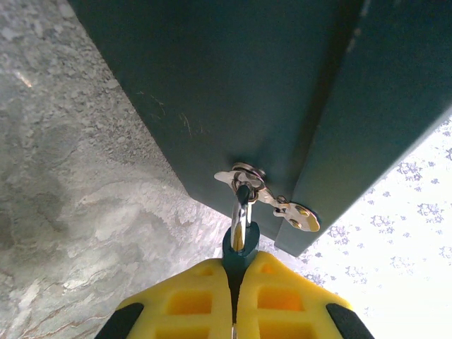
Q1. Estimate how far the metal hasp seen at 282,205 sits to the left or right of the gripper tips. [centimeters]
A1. 1.6 right

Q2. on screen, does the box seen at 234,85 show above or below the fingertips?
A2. above

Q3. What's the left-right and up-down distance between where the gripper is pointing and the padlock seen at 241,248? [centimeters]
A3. 0.2 right, then 1.5 up

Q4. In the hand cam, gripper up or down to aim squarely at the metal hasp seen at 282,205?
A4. up

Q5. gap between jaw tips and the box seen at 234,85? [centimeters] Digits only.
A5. 6.4

